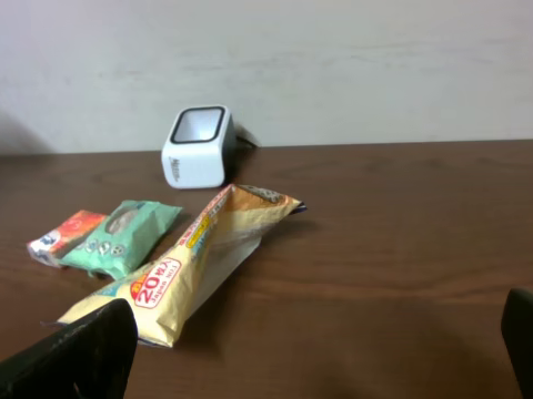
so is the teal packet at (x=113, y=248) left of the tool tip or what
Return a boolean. True
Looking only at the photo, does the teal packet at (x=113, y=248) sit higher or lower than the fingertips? In the photo, the teal packet at (x=113, y=248) appears higher than the fingertips.
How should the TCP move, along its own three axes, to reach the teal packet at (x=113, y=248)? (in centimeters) Go 20.0 cm left, 12.4 cm down and 23.2 cm forward.
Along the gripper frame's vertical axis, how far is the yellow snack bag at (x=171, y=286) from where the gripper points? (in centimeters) Go 8.8 cm down.
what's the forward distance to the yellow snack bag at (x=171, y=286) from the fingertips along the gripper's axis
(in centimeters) Roughly 12.8 cm ahead of the tips.
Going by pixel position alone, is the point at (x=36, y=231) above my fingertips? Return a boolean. True.
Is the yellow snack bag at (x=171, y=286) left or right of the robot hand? I'd say left.
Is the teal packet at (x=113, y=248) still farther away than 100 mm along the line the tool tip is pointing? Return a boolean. True
